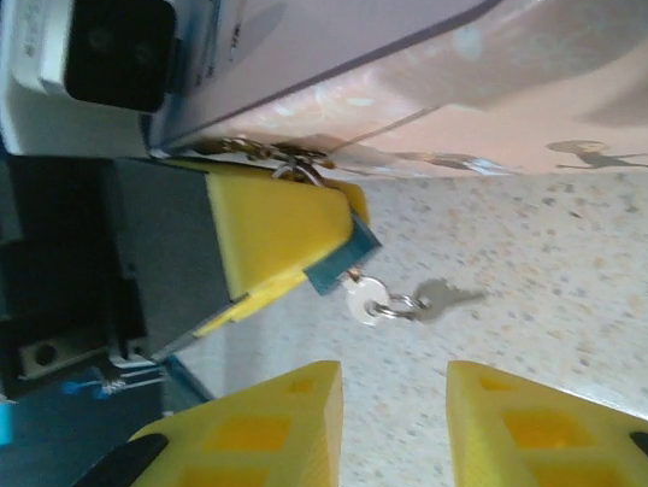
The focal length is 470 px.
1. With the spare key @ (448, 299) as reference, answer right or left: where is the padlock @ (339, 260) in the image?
left
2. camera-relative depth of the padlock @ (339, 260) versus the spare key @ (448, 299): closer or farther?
closer
